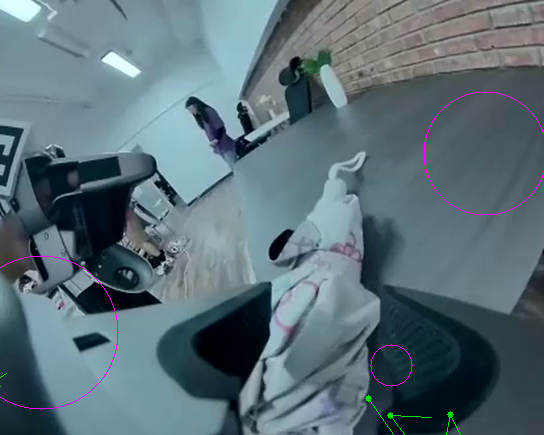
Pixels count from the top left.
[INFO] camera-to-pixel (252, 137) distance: 185.5 cm.
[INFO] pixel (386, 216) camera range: 20.8 cm.
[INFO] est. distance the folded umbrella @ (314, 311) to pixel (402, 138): 34.4 cm.
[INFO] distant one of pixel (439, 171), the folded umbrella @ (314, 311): Pixel (439, 171).
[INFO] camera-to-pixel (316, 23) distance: 77.4 cm.
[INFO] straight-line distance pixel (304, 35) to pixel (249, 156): 87.1 cm.
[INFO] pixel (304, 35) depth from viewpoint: 94.5 cm.
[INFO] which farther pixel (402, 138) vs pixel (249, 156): Pixel (249, 156).
